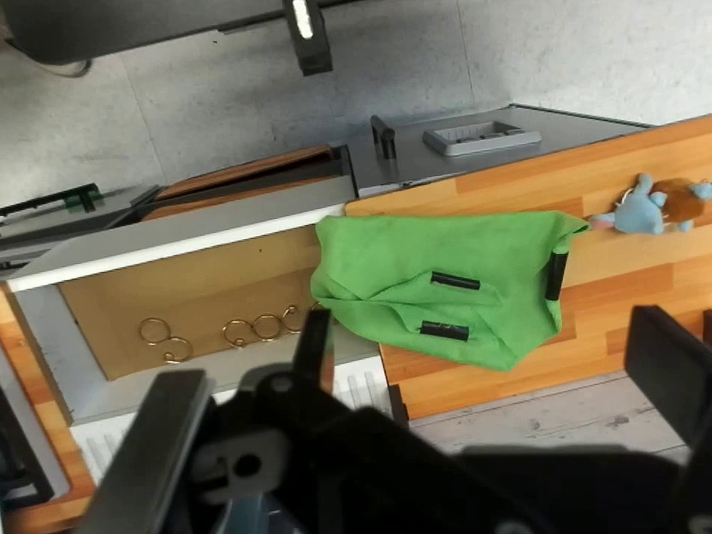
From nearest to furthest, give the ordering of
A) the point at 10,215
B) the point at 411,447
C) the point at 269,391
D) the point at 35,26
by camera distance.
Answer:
1. the point at 411,447
2. the point at 269,391
3. the point at 35,26
4. the point at 10,215

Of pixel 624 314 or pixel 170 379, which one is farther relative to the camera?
pixel 624 314

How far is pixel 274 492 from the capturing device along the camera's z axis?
0.378 ft

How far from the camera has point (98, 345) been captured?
0.656 metres

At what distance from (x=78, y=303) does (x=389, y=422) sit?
63.0 cm

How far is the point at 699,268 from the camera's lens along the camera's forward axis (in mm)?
572

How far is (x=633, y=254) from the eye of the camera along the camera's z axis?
0.565 meters

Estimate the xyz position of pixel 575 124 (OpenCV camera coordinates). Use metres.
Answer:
(0.278, -0.180, 0.672)

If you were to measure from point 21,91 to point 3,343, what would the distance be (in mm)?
693

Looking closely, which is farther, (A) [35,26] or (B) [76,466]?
(B) [76,466]

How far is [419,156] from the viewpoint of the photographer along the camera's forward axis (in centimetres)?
68.1

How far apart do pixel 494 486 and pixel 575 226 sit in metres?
0.502

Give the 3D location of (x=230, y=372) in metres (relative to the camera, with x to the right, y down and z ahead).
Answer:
(-0.139, 0.118, 0.619)

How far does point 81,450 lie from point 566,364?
0.534 meters

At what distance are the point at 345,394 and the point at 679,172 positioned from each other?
419 mm

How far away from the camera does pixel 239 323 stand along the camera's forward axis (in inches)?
25.70

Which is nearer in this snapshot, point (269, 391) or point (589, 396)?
point (269, 391)

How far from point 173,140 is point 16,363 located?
62.3 cm

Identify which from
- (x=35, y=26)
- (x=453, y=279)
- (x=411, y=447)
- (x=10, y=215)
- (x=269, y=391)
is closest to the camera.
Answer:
(x=411, y=447)

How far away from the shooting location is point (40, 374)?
57.0 centimetres

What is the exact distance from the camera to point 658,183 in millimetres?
537

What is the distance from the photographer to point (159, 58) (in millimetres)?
1038

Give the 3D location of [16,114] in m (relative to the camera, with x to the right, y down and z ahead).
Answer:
(-0.630, -0.285, 1.072)
